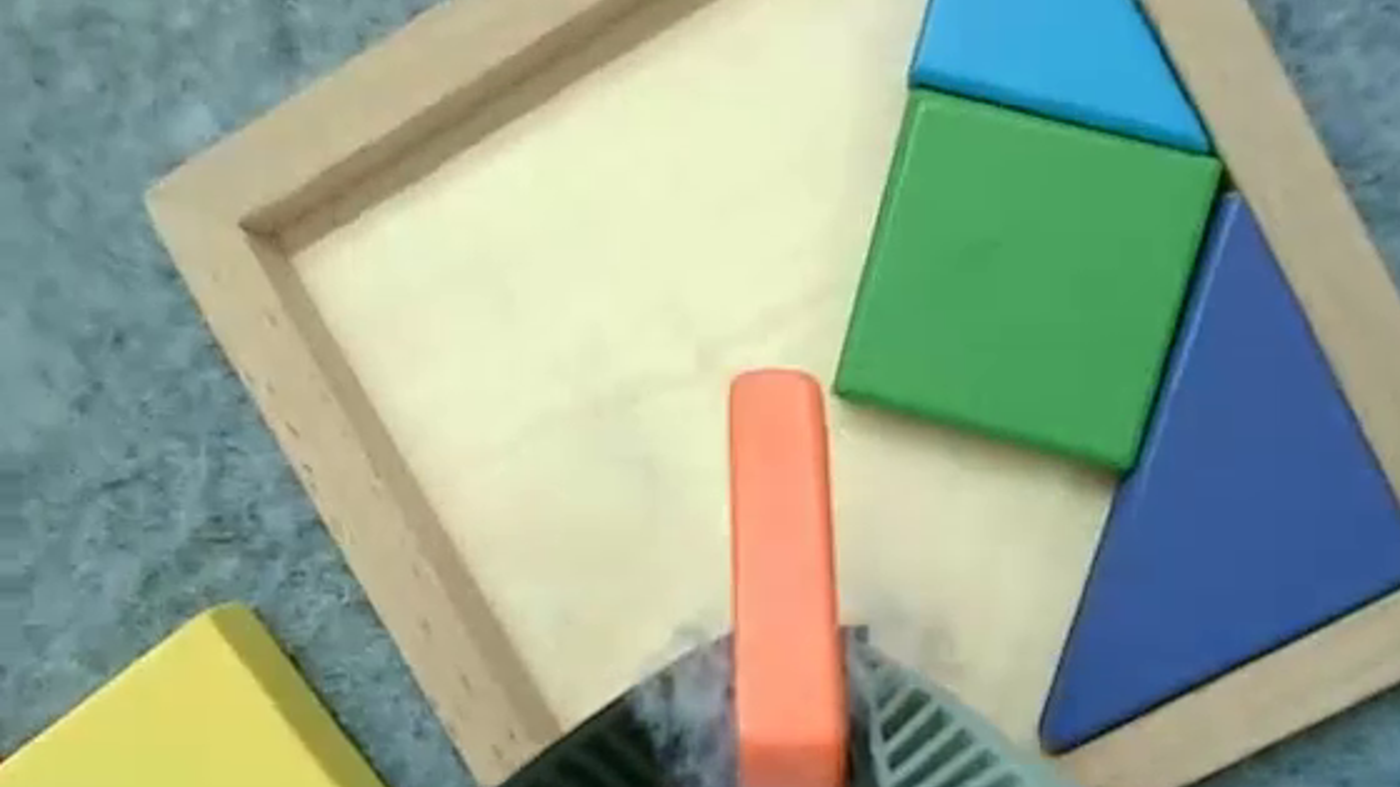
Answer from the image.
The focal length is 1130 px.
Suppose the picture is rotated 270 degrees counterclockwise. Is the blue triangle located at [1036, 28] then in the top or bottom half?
bottom
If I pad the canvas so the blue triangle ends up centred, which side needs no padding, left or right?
left
